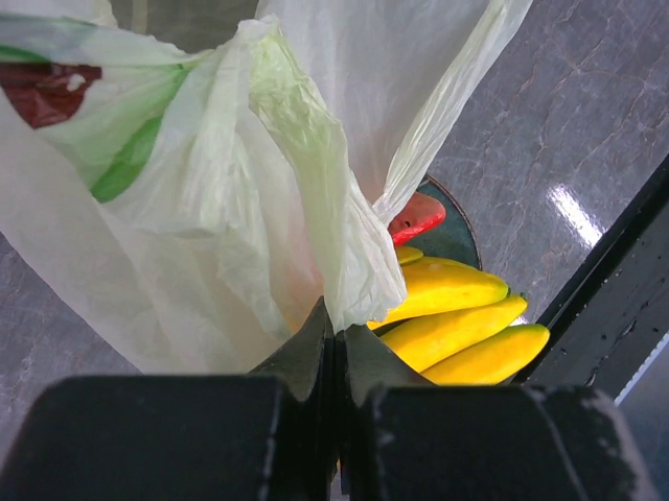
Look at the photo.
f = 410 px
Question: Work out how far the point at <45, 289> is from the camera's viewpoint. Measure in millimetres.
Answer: 253 mm

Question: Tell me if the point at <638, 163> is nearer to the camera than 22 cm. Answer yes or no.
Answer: no

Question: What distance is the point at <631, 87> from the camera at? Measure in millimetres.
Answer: 365 mm

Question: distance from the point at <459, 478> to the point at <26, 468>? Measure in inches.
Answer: 1.2 in

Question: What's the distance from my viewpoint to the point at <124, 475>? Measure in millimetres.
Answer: 29 mm

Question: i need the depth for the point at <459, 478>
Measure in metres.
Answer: 0.029 m

